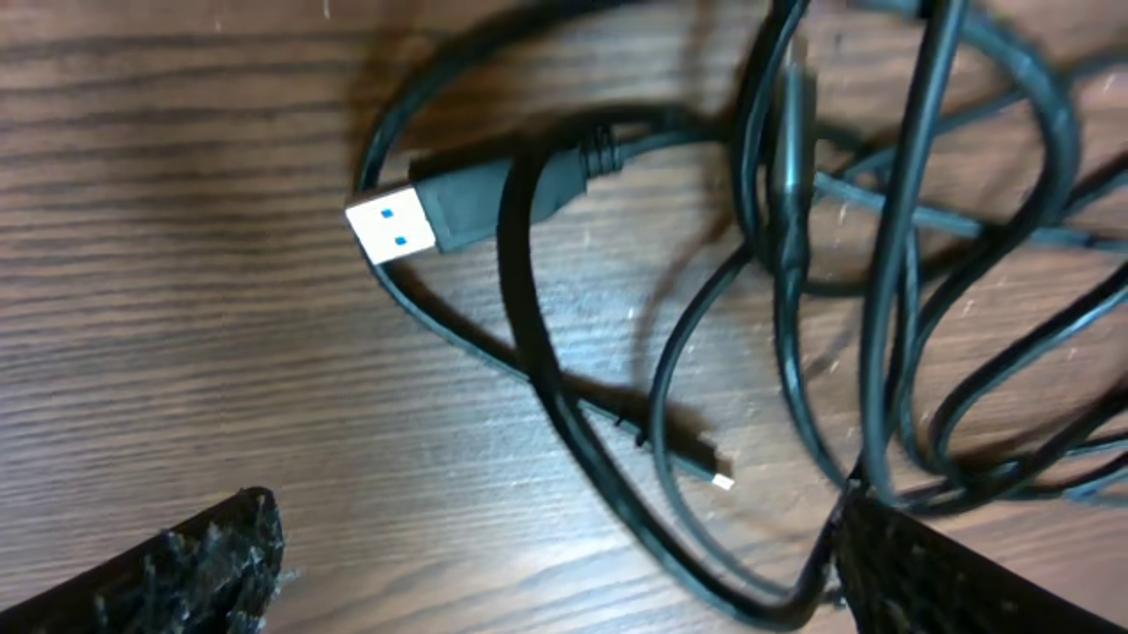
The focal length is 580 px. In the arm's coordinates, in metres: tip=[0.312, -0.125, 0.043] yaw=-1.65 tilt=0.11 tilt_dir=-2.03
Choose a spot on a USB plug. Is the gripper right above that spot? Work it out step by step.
USB plug: at (423, 215)
Going straight down, the gripper lands at: (540, 351)
Error right in the picture ≈ -0.022 m
Error up in the picture ≈ 0.043 m
Picture right, in the arm's axes = (cos(yaw), sin(yaw)) = (cos(-1.65), sin(-1.65)) = (-0.079, -0.997)
Picture up, in the arm's axes = (-sin(yaw), cos(yaw)) = (0.997, -0.079)
Move = error right * picture right + error up * picture up = -0.022 * (-0.079, -0.997) + 0.043 * (0.997, -0.079) = (0.045, 0.019) m
Goal = tip + move = (0.312, -0.125) + (0.045, 0.019) = (0.357, -0.106) m
Length of the move = sqrt(0.045^2 + 0.019^2) = 0.049 m
Lined up (within 0.02 m)? 0.049 >= 0.02, so no
